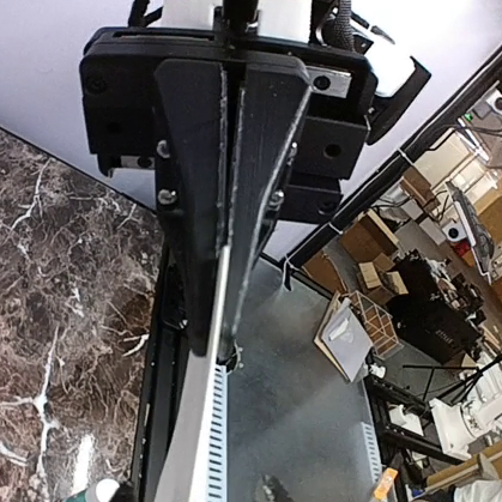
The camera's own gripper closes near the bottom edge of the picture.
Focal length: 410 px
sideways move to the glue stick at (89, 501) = 0.08 m to the left
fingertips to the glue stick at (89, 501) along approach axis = 0.13 m
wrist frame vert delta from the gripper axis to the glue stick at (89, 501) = 0.19 m down
